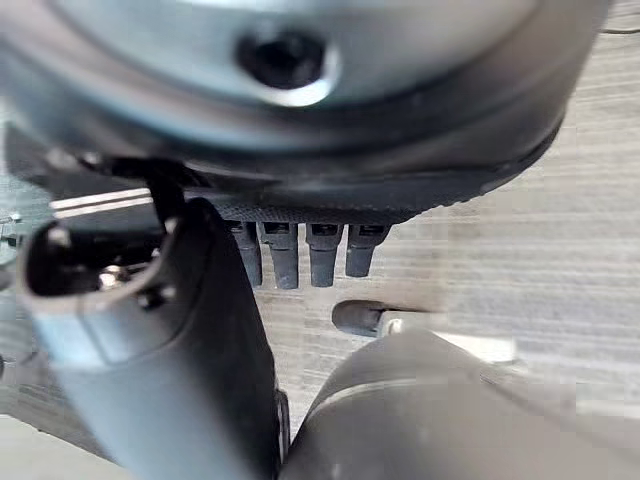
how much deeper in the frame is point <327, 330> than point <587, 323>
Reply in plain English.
In this image, point <327, 330> is behind point <587, 323> by roughly 21.7 cm.
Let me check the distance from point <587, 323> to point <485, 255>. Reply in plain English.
The distance separating point <587, 323> and point <485, 255> is roughly 18.7 cm.
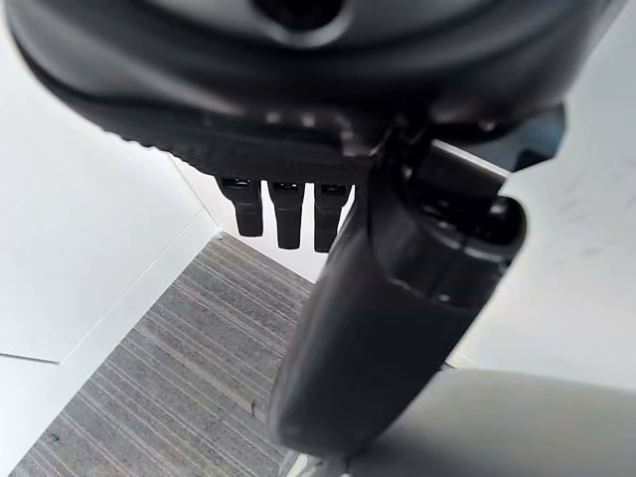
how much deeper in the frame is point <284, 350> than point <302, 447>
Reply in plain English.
In this image, point <284, 350> is behind point <302, 447> by roughly 62.0 cm.
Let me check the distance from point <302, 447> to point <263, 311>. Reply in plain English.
The distance separating point <302, 447> and point <263, 311> is roughly 69.1 cm.
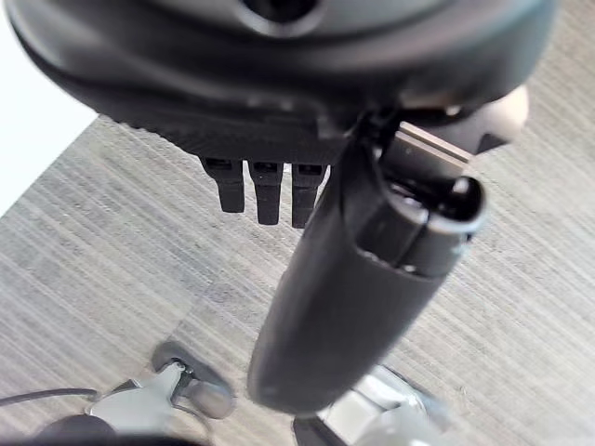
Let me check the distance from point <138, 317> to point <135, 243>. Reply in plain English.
The distance separating point <138, 317> and point <135, 243> is roughly 15.8 cm.
